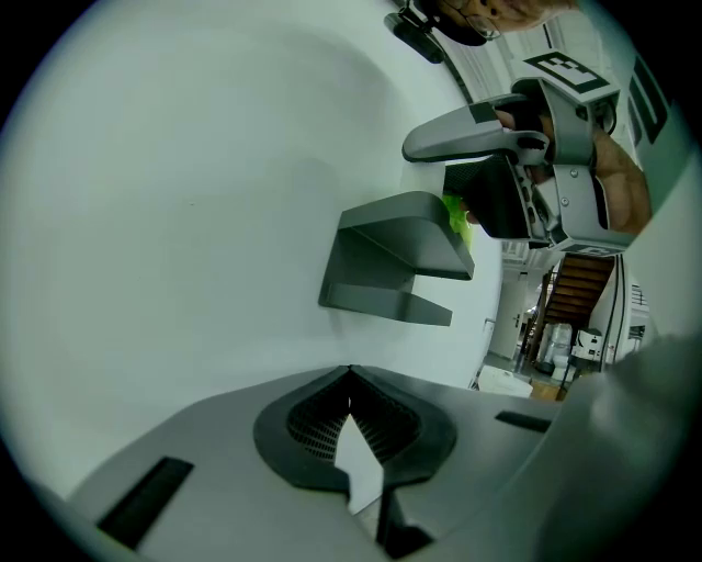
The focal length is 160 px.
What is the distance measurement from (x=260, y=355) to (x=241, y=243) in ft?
0.31

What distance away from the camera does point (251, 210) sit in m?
0.11

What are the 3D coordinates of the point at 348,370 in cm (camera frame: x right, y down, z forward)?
(-0.1, 5.6, 9.8)

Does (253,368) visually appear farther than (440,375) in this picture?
No

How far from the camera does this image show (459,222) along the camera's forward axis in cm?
15.4

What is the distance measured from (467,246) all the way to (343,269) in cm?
14.9

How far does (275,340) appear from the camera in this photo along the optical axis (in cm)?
13.5

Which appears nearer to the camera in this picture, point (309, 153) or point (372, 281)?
point (309, 153)

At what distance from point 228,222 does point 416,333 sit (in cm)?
32.2

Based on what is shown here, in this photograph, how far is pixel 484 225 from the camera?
0.13 meters

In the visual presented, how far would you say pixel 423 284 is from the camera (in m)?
0.29

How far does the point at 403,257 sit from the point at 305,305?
150mm

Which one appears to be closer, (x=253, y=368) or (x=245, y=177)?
(x=245, y=177)

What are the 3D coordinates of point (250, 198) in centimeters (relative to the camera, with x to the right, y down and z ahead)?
(-7.7, -6.6, 10.9)

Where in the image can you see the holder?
(400, 258)

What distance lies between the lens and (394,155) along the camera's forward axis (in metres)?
0.20

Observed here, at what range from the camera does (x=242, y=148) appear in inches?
3.79

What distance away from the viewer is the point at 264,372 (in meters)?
0.13
